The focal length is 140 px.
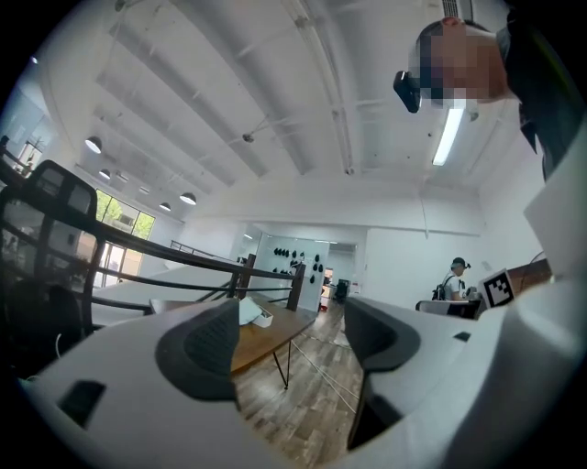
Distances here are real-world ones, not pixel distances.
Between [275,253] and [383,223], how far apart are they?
156.92 inches

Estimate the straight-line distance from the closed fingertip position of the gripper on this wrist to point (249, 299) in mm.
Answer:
817

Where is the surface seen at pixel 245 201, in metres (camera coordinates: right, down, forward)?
(-1.534, -0.932, 4.120)

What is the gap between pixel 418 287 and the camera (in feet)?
5.722

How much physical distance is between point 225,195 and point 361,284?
207.68 inches

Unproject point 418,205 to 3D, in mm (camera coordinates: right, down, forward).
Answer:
(2374, -500, 2090)

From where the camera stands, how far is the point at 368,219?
2441mm

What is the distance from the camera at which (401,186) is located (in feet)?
7.712

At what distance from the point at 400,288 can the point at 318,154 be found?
318.2 cm

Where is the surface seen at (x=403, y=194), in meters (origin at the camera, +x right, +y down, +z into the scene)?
(2.165, -0.742, 2.288)

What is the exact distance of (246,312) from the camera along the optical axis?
0.680 metres

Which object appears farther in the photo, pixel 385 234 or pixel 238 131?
pixel 238 131

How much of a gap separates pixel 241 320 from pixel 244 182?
469.8 cm

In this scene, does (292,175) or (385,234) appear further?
(292,175)

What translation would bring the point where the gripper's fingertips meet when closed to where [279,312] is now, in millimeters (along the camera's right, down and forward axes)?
(-134, 620, 932)

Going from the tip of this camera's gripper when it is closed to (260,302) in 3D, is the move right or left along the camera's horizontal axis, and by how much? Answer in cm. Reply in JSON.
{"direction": "left", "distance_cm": 32.3}

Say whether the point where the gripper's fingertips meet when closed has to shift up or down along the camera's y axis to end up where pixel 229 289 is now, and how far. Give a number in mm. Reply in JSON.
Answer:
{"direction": "down", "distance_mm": 487}

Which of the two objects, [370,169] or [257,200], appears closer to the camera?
[370,169]

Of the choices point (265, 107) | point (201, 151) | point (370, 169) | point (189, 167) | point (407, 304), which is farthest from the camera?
point (189, 167)

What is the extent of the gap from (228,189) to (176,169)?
2260 millimetres

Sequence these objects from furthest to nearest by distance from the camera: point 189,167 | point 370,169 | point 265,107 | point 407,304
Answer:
point 189,167 → point 370,169 → point 265,107 → point 407,304

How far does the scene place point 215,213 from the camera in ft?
15.171

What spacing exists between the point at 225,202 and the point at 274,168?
2.243 m

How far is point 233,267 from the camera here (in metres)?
1.190

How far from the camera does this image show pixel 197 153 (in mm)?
3445

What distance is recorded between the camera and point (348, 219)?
2613 mm

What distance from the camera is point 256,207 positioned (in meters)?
3.810
